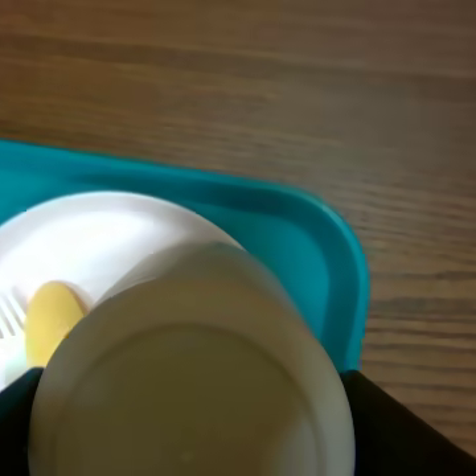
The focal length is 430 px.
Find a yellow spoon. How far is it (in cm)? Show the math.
Location: (56, 310)
Endpoints: (25, 348), (70, 289)
Apparent size = sqrt((70 - 25)**2 + (348 - 289)**2) = 74 px
Real size ~ 3.8 cm
Depth = focal length * real size / apparent size = 430 * 3.8 / 74 = 22.1 cm
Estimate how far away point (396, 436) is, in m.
0.07
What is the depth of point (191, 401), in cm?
6.7
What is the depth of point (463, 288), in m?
0.21
